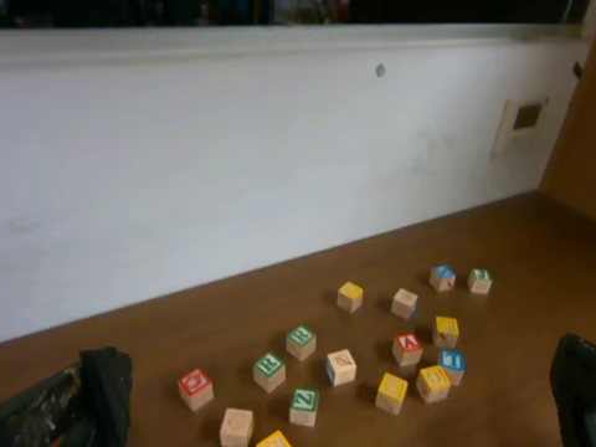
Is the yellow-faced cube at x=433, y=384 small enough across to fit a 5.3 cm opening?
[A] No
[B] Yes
B

